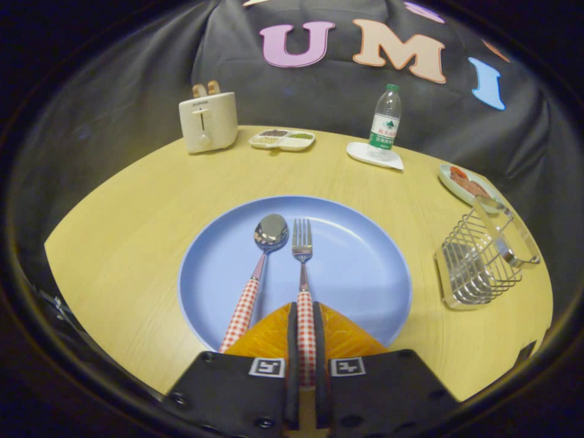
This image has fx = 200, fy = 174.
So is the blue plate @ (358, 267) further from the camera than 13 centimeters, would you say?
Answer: yes
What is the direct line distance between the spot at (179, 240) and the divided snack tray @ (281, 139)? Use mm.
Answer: 385 millimeters
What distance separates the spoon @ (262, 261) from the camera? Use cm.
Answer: 18.8 centimeters
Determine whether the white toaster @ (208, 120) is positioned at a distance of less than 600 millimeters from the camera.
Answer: yes
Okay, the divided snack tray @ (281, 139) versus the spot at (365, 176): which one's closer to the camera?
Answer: the spot at (365, 176)
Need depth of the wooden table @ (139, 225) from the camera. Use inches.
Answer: 9.7 inches
